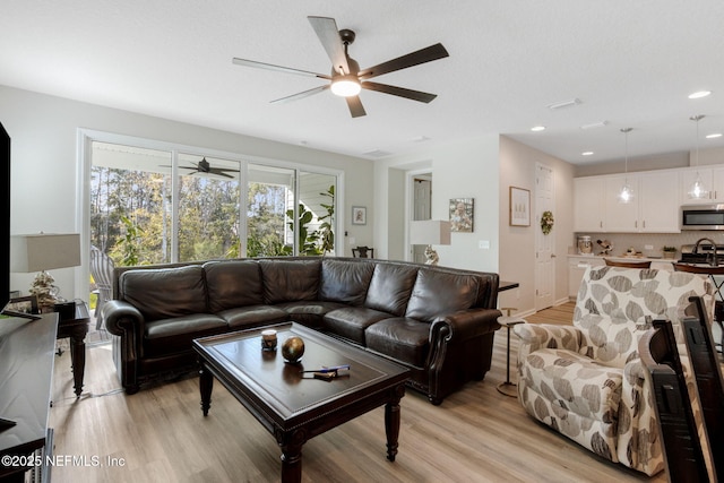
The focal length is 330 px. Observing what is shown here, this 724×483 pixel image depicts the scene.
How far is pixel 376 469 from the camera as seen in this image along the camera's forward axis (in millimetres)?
1882

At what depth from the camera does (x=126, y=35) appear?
2457mm

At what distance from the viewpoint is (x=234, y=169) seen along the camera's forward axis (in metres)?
5.09

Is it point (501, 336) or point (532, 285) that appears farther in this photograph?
point (532, 285)

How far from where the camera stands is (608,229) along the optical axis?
6.44m

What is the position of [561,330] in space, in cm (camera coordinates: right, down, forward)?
(150, 67, 252)

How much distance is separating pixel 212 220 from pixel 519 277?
4769 mm

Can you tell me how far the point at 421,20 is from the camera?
2.28 m

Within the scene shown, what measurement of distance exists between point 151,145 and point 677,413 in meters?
5.16

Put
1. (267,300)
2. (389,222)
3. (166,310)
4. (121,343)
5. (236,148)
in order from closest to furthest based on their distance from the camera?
(121,343), (166,310), (267,300), (236,148), (389,222)

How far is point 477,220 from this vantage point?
200 inches

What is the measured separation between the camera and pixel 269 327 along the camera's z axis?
2807mm

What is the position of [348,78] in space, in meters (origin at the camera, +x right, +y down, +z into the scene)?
(-0.09, -1.12, 2.30)

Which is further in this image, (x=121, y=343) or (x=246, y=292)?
(x=246, y=292)

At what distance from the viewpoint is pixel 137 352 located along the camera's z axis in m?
2.74

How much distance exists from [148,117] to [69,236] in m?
2.16

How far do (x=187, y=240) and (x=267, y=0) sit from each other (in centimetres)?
345

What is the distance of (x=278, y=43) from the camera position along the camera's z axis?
257cm

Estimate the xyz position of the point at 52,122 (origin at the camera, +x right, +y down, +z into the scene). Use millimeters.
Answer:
(-3372, -1295, 3648)

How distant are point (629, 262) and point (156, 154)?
675cm

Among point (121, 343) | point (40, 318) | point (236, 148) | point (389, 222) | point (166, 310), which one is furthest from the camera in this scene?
point (389, 222)

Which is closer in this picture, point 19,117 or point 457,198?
point 19,117

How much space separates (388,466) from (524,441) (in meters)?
0.92
